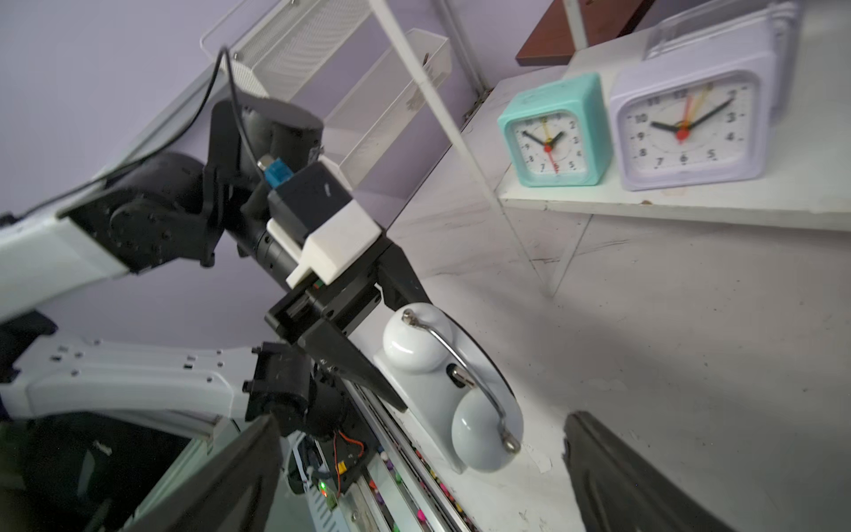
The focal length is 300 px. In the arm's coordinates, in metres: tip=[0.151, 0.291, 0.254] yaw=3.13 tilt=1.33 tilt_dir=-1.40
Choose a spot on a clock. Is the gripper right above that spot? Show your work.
Clock: at (442, 382)
Spot straight below the gripper: (503, 474)
Offset right in the picture ≈ -0.016 m
Offset up in the picture ≈ 0.035 m
Picture right, in the arm's axes = (cos(yaw), sin(yaw)) = (cos(3.13), sin(3.13)) = (-1.000, 0.012)
Picture up, in the arm's axes = (-sin(yaw), cos(yaw)) = (-0.012, -1.000)
Move = offset right * picture right + offset up * picture up = -0.016 * (-1.000, 0.012) + 0.035 * (-0.012, -1.000) = (0.016, -0.035) m
Goal = tip + move = (0.151, 0.291) + (0.016, -0.035) = (0.167, 0.256) m
Distance to move = sqrt(0.016^2 + (-0.035)^2) = 0.038 m
Lined up (within 0.02 m)? 0.038 >= 0.02, so no
